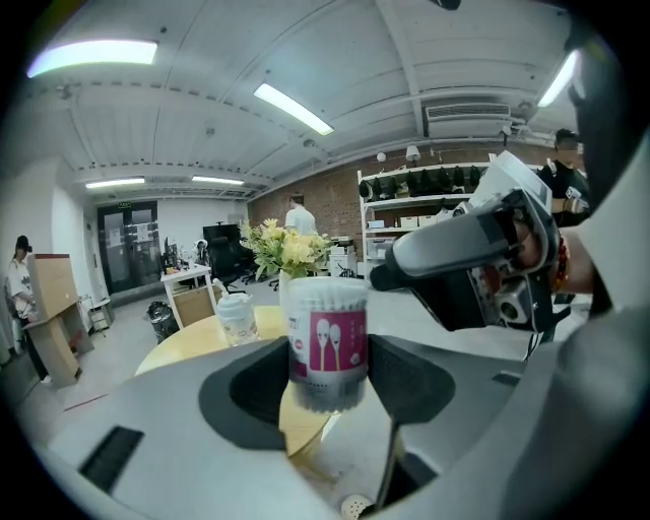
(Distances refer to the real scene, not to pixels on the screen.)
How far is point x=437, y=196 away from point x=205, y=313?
Approx. 334 centimeters.
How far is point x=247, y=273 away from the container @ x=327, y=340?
Approx. 420 centimeters.
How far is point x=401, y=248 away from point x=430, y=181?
Approx. 238 centimeters.
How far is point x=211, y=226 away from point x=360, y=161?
Approx. 439 centimeters.
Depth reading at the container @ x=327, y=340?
Approx. 7 centimeters.
